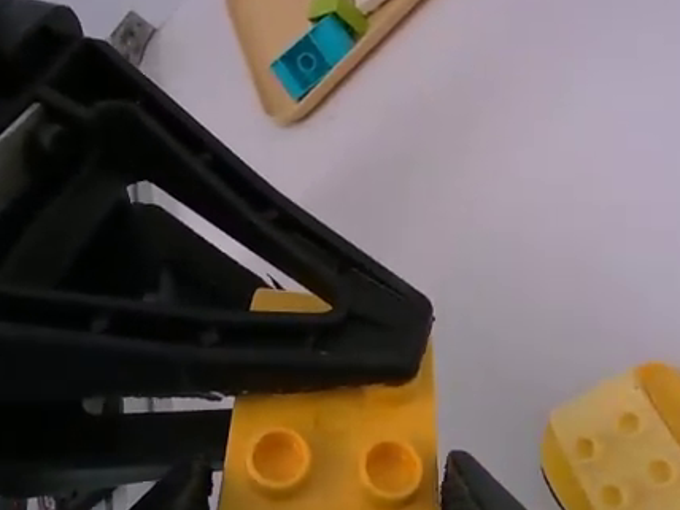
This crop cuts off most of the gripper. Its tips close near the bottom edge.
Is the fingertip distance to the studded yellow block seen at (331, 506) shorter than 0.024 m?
yes
